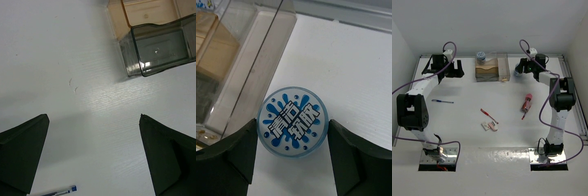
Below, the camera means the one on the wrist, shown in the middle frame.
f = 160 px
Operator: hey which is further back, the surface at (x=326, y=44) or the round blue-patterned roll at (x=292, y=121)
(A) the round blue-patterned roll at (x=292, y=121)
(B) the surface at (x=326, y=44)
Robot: B
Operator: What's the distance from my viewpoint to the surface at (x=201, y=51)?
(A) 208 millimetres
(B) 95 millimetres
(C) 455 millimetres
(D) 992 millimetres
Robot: A
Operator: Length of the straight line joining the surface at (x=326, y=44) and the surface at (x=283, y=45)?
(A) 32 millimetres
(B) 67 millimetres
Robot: B
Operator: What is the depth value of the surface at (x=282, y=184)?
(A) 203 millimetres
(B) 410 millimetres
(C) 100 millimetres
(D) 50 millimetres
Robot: A
